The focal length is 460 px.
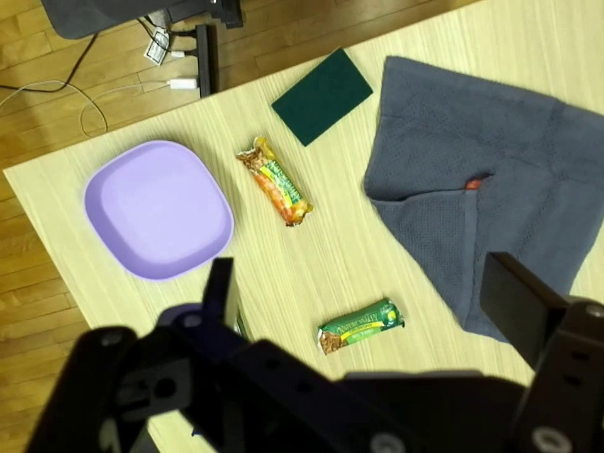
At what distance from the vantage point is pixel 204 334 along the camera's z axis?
0.105 m

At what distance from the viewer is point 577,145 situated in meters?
0.611

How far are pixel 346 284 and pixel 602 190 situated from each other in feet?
1.187

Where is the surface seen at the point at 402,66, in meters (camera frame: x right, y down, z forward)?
(0.122, -0.196, 0.569)

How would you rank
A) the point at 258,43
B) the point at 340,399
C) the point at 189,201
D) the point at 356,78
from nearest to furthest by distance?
the point at 340,399, the point at 356,78, the point at 189,201, the point at 258,43

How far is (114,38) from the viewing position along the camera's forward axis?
1.207 meters

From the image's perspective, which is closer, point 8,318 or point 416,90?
point 416,90

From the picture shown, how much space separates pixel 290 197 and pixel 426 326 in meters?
0.301

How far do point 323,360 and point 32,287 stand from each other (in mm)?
1182

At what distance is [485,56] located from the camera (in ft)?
1.883

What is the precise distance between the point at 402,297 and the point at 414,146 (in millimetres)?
228

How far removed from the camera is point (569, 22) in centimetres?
56.3

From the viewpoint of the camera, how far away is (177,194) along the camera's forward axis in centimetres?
62.6

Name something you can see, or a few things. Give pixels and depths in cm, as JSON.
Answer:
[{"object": "dark green sponge", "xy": [323, 96], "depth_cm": 57.0}, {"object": "orange-yellow bar", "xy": [276, 183], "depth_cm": 59.9}, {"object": "green wrapped bar", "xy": [361, 325], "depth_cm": 68.6}, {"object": "purple tray", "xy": [159, 204], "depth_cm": 63.1}, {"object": "grey towel", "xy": [552, 163], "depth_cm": 62.5}]

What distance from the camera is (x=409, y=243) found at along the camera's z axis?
2.138ft

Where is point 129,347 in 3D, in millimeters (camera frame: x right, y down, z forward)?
(-39, 27, 102)

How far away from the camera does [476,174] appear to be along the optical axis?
62.4 centimetres

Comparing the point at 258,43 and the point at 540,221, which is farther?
the point at 258,43
